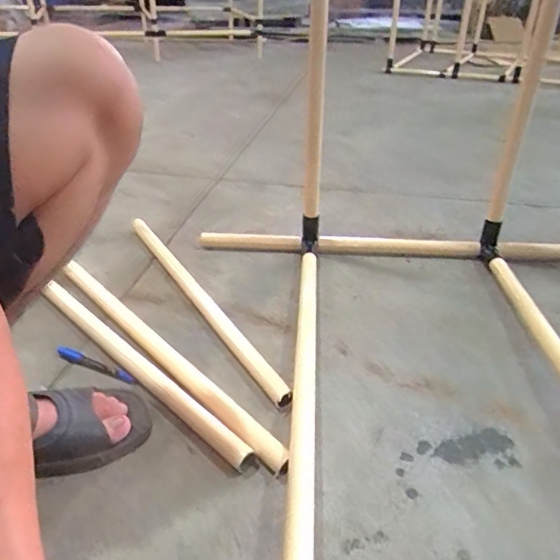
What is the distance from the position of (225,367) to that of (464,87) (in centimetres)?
232.9

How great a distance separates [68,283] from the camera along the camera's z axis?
0.848 meters

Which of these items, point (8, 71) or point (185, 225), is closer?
point (8, 71)

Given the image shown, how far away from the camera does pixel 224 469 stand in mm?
543

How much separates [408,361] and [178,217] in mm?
665

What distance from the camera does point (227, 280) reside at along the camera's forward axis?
89.1cm

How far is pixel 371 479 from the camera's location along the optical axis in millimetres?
538

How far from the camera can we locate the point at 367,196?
1196 mm

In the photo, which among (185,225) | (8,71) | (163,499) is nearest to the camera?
(8,71)

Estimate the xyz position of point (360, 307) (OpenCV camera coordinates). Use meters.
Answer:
(0.135, 0.046, 0.804)

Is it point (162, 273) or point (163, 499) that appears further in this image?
point (162, 273)

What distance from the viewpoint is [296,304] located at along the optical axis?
797 millimetres

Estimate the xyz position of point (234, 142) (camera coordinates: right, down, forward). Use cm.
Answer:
(-15.9, -48.1, 167.1)

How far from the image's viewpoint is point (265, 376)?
639 millimetres

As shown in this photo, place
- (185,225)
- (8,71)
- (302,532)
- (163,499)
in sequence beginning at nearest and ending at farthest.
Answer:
(8,71)
(302,532)
(163,499)
(185,225)

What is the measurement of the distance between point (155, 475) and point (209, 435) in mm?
73

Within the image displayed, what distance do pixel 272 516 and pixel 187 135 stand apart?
152.0 centimetres

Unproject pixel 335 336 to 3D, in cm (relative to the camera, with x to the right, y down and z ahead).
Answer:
(8.5, 8.7, 73.3)

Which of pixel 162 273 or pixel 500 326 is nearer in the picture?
pixel 500 326

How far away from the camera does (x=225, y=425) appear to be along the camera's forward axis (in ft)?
1.864

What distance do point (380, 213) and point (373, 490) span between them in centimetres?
71.1

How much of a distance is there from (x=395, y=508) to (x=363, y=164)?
1.103 m

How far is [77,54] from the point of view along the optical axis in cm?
40.0
